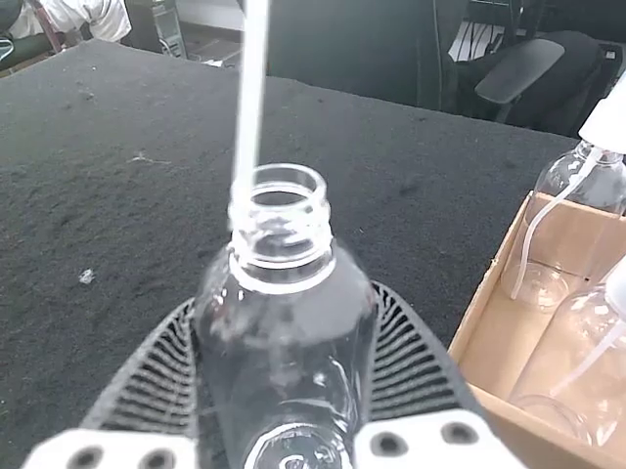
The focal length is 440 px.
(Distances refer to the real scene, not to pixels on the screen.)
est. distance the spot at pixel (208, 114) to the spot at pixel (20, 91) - 27.4 cm
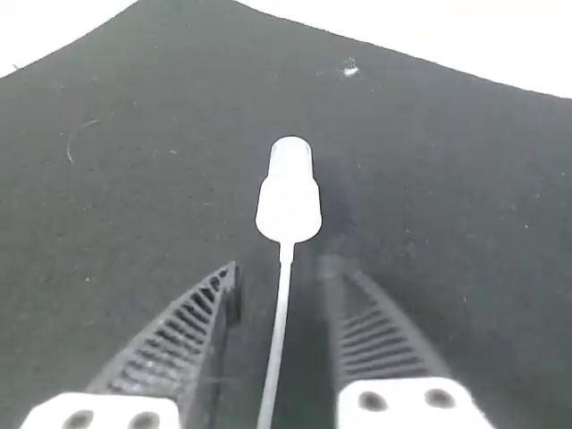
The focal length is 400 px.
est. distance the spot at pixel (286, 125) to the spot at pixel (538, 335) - 12.8 cm
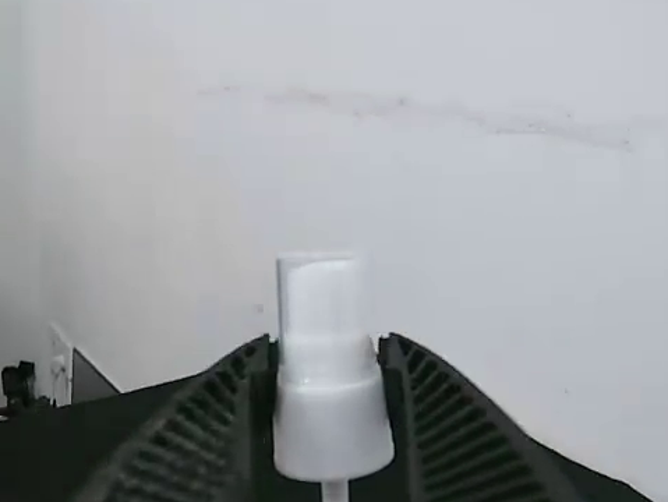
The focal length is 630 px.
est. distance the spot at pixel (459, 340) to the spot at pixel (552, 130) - 19.0 cm
